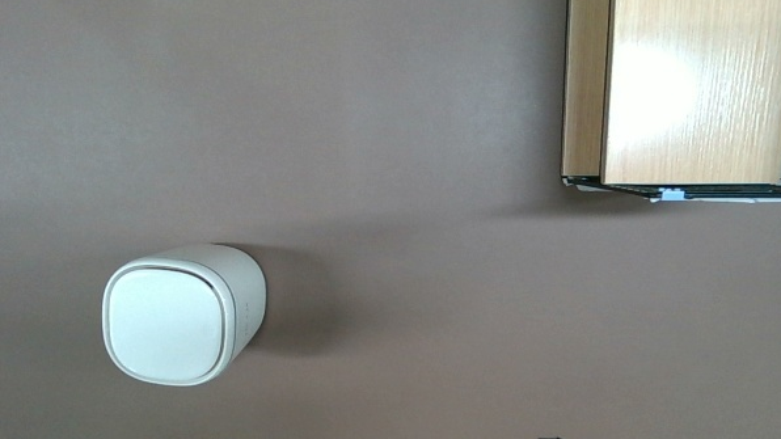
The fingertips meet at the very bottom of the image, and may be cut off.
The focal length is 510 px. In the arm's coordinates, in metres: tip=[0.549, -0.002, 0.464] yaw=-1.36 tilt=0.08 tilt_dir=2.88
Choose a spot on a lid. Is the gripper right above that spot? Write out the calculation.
Lid: at (164, 313)
Going straight down, the gripper lands at: (431, 230)
Error right in the image: about -0.260 m
Error up in the image: about -0.058 m
Image right, in the arm's axes = (cos(yaw), sin(yaw)) = (cos(-1.36), sin(-1.36)) = (0.209, -0.978)
Image up, in the arm's axes = (-sin(yaw), cos(yaw)) = (0.978, 0.209)
Move = error right * image right + error up * image up = -0.260 * (0.209, -0.978) + (-0.058) * (0.978, 0.209) = (-0.111, 0.242) m
New position = tip + move = (0.549, -0.002) + (-0.111, 0.242) = (0.438, 0.240) m
Distance to move = sqrt((-0.111)^2 + 0.242^2) = 0.266 m
Lined up (within 0.02 m)? 0.266 >= 0.02, so no
